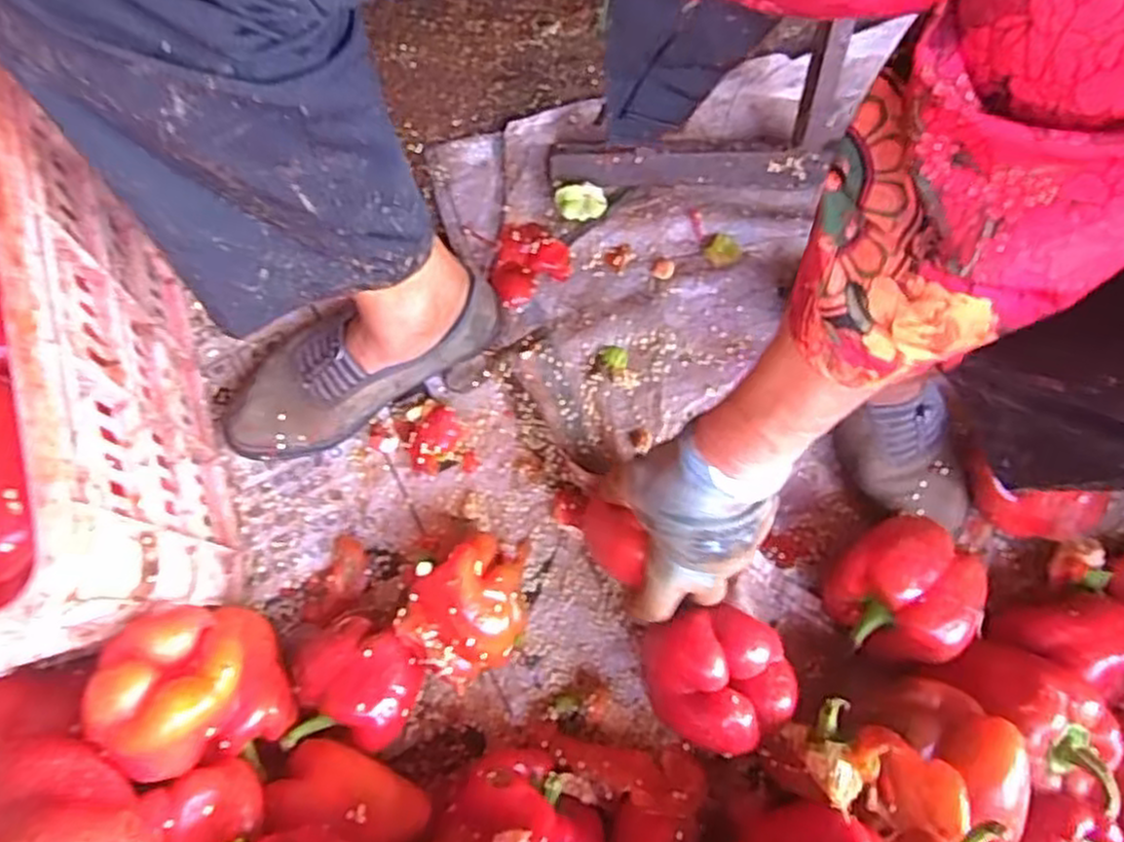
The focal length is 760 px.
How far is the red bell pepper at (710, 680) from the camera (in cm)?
52.6
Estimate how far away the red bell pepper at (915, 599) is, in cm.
56.3
